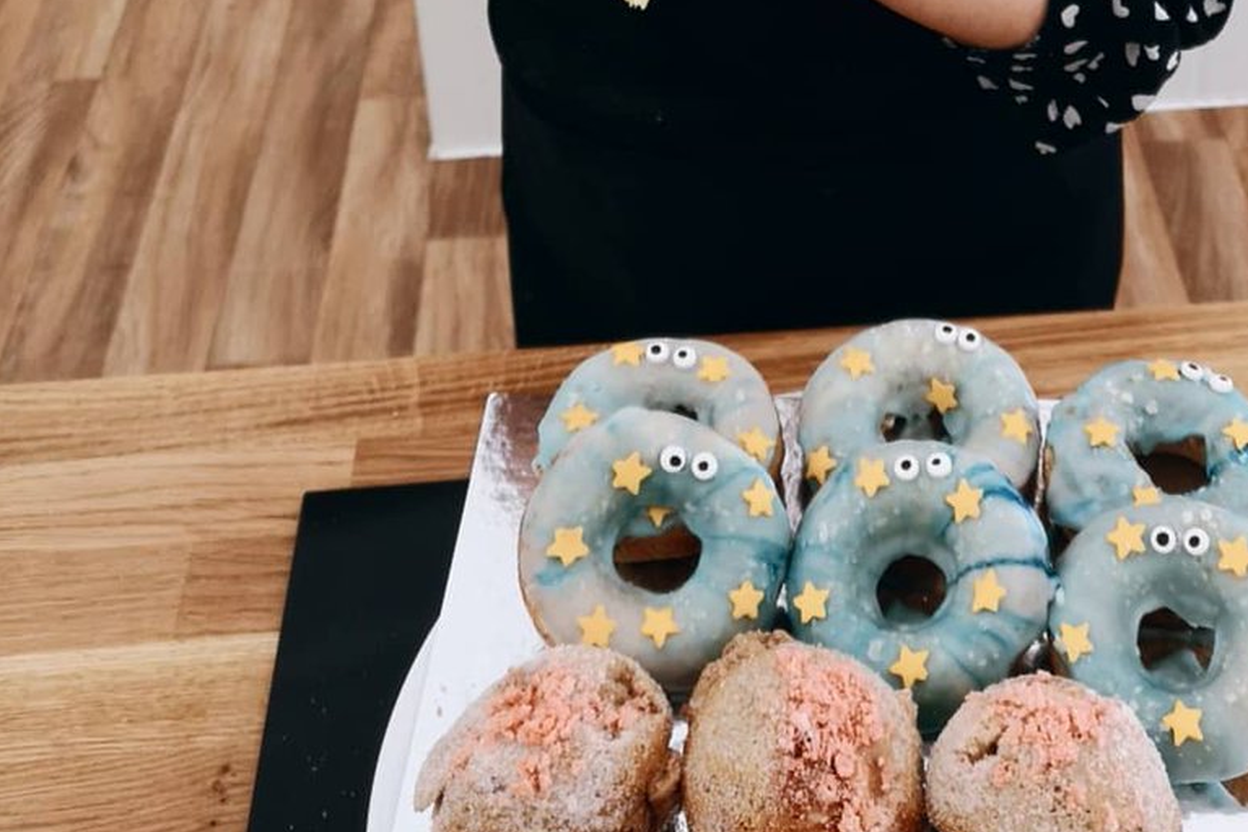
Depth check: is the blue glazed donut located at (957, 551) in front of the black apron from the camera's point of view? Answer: yes
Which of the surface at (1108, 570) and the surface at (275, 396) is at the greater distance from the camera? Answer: the surface at (275, 396)
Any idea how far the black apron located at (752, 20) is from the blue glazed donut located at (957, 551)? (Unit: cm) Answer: around 32.9 centimetres
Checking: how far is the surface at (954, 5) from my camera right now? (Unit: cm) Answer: around 119.0 centimetres
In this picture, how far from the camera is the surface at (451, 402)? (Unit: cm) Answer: around 120.8 centimetres
